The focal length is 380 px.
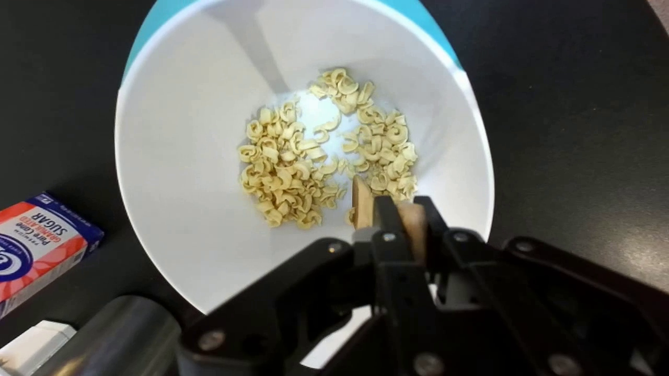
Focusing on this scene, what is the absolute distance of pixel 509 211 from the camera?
0.425m

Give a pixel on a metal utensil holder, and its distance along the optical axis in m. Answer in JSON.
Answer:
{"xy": [112, 340], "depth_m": 0.495}

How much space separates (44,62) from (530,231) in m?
0.599

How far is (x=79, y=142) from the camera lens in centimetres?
49.1

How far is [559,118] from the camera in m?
0.379

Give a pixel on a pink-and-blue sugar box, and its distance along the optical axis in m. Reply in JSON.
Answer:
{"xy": [41, 248], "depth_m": 0.462}

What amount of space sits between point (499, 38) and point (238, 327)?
36.9 cm

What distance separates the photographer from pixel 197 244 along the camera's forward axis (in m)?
0.340

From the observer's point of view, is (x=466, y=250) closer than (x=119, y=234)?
Yes

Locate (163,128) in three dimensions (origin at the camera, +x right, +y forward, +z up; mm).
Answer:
(-137, 303, 48)

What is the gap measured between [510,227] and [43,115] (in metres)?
0.585

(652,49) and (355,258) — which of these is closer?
(355,258)

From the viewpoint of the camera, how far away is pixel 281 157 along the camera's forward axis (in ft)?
1.330

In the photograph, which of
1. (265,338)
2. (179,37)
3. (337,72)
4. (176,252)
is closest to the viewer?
(265,338)

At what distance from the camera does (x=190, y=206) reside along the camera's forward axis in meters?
0.341

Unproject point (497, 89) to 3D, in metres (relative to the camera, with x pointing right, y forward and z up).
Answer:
(0.159, 0.379, 0.098)

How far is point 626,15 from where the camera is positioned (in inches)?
13.21

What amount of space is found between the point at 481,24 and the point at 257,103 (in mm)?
225

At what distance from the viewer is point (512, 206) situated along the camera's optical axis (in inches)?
16.61
